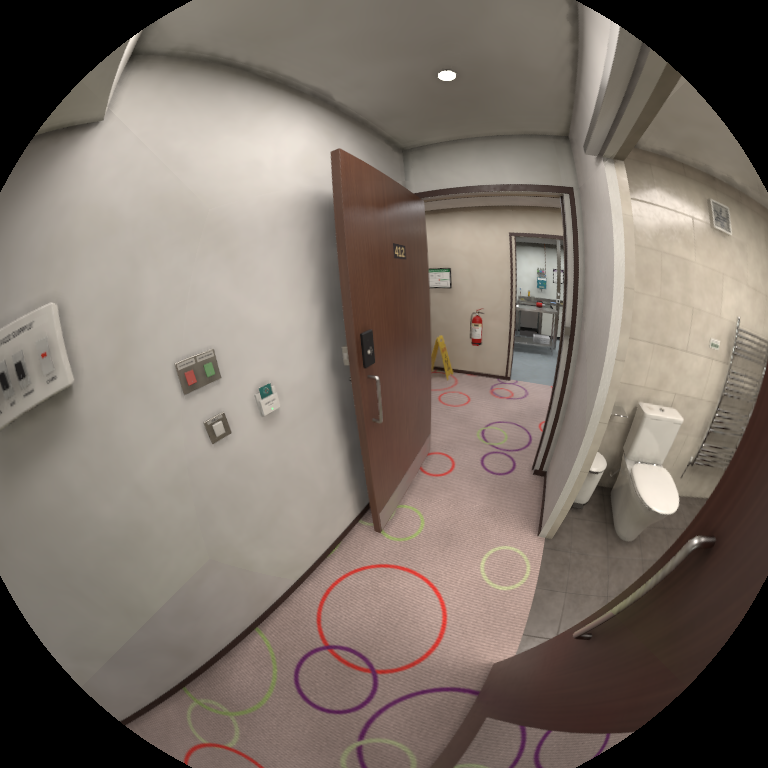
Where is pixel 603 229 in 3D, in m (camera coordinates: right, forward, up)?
(0.951, 0.686, 0.670)

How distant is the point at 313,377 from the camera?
3.580 feet

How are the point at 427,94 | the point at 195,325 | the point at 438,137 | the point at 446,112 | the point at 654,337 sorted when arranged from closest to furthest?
the point at 195,325 → the point at 427,94 → the point at 446,112 → the point at 654,337 → the point at 438,137

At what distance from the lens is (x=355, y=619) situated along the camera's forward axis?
0.941 m

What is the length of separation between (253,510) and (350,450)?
2.150 feet

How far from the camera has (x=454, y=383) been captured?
3.575 metres

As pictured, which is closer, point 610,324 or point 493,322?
point 610,324

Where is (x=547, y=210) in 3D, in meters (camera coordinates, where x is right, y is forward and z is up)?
(2.092, 2.313, 2.220)

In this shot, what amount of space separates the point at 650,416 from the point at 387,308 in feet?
5.784

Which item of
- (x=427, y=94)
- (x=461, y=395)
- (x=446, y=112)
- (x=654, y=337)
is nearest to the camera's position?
(x=427, y=94)

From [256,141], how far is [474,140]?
138.2 cm

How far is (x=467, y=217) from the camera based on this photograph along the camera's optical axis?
2.913m

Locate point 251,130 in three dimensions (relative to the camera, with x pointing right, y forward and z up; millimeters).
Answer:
(-482, 522, 923)

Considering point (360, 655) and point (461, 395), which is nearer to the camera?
point (360, 655)

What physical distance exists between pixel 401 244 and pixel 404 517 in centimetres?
169.7

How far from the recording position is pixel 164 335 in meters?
0.531

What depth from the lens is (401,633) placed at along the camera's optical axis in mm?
855

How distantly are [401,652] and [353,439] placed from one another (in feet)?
3.957

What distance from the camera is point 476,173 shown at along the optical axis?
47.33 inches

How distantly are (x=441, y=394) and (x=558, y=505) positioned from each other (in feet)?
7.380

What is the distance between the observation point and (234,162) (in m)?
0.537

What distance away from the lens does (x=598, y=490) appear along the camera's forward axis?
1446mm

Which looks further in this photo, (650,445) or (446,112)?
(650,445)
